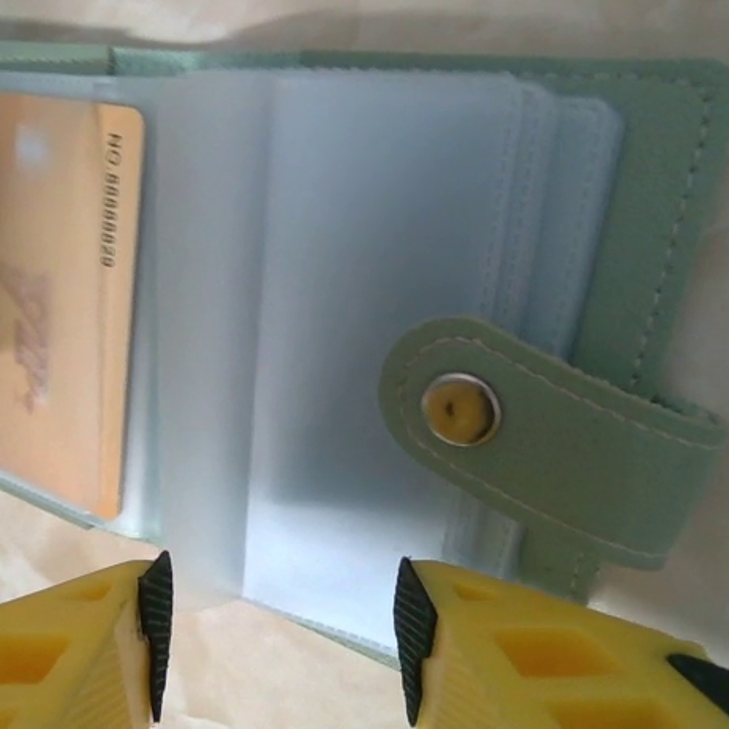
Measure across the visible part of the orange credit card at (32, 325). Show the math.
Physical size ≈ 8.6 cm
Endpoints: (23, 481), (46, 97)
Size in the image = √((46 - 23)² + (481 - 97)²) = 385 px
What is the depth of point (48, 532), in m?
0.169
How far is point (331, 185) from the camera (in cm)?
9.2
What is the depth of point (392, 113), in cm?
8.6
